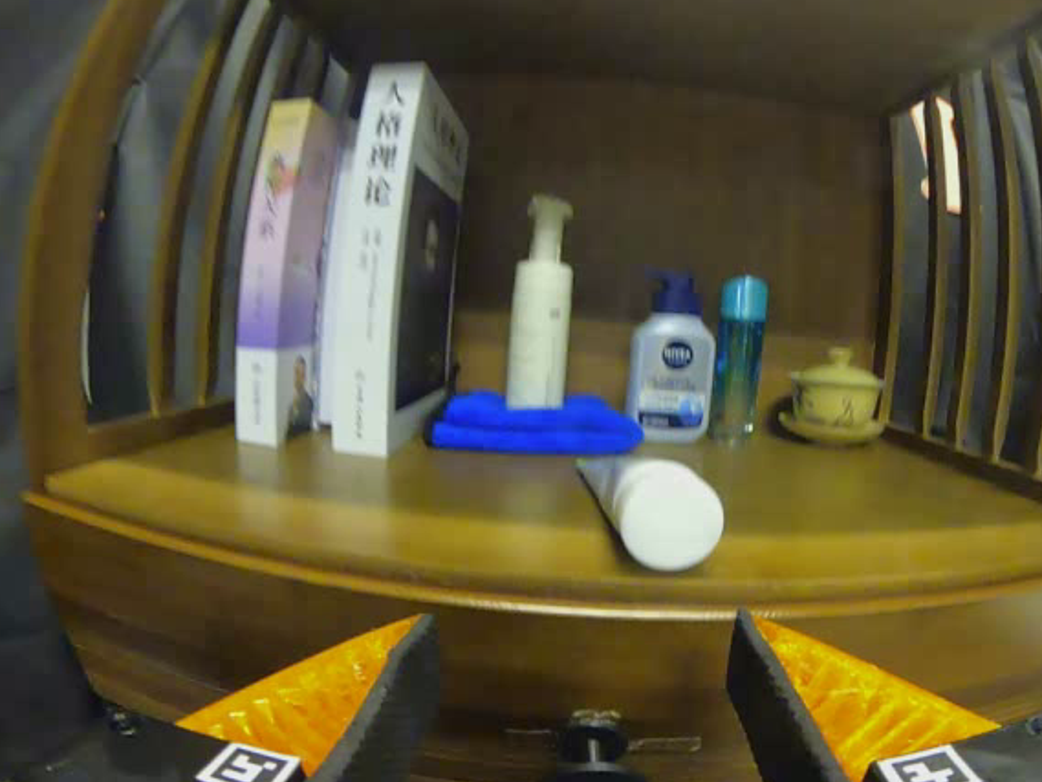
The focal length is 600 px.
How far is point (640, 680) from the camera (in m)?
0.182
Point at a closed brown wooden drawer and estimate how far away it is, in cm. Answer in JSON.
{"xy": [586, 669], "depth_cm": 18.1}
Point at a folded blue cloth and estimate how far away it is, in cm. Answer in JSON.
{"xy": [533, 425], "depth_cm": 36.9}
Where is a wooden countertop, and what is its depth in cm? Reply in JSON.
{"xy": [367, 513], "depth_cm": 23.4}
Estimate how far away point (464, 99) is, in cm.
50.0
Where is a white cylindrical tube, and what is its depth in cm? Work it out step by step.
Pixel: (654, 510)
Opposite edges: (613, 526), (697, 476)
Apparent span = √((697 - 613)² + (526 - 476)²) = 98 px
Physical span ≈ 3.5 cm
Depth = focal length · physical span / apparent span = 600 · 3.5 / 98 = 21.4 cm
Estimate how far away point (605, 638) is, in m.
0.181
